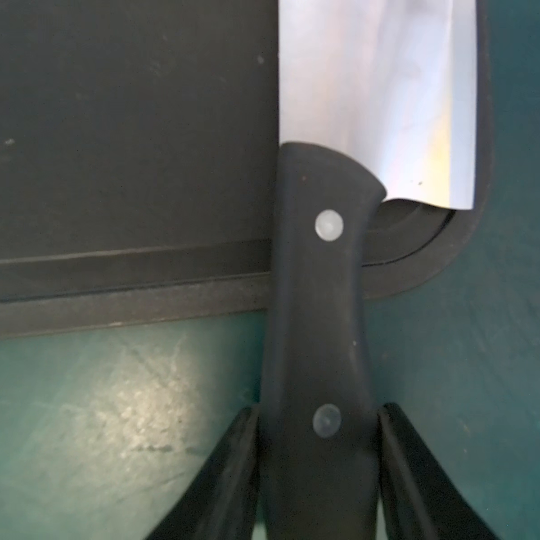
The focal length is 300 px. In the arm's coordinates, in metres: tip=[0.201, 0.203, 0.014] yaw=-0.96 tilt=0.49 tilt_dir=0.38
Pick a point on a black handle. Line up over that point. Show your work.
Black handle: pixel (319, 473)
Going straight down, the gripper lands at: (312, 433)
Gap right in the image: about -0.001 m
Gap up in the image: about -0.001 m
Image right, in the arm's axes = (cos(yaw), sin(yaw)) = (cos(-0.96), sin(-0.96)) = (0.574, -0.819)
Image up, in the arm's axes = (-sin(yaw), cos(yaw)) = (0.819, 0.574)
Move = gap right * image right + gap up * image up = -0.001 * (0.574, -0.819) + (-0.001) * (0.819, 0.574) = (-0.001, 0.000) m
Target = tip + move = (0.201, 0.203) + (-0.001, 0.000) = (0.200, 0.203) m
Distance to move = sqrt((-0.001)^2 + 0.000^2) = 0.001 m
Lined up before moving (within 0.02 m)? 0.001 < 0.02, so yes
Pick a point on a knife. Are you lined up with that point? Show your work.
Knife: pixel (376, 60)
Going straight down, the gripper lands at: (312, 433)
Gap right in the image: about 0.019 m
Gap up in the image: about 0.110 m
Image right, in the arm's axes = (cos(yaw), sin(yaw)) = (cos(-0.96), sin(-0.96)) = (0.574, -0.819)
Image up, in the arm's axes = (-sin(yaw), cos(yaw)) = (0.819, 0.574)
Move = gap right * image right + gap up * image up = 0.019 * (0.574, -0.819) + 0.110 * (0.819, 0.574) = (0.101, 0.048) m
Target = tip + move = (0.201, 0.203) + (0.101, 0.048) = (0.302, 0.251) m
Distance to move = sqrt(0.101^2 + 0.048^2) = 0.112 m
Lined up (within 0.02 m)? 0.112 >= 0.02, so no
